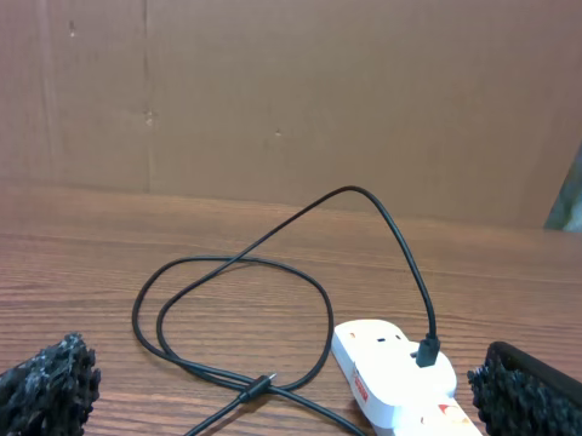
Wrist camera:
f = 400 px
end effector to the black plug seen at (431, 344) axial - 13.5 cm
left or right the black plug seen at (431, 344) - right
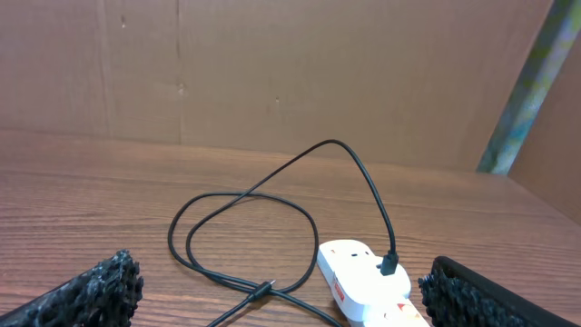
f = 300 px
end effector to the black plug seen at (390, 259) axial - 13.5 cm
left or right the black plug seen at (390, 259) - right
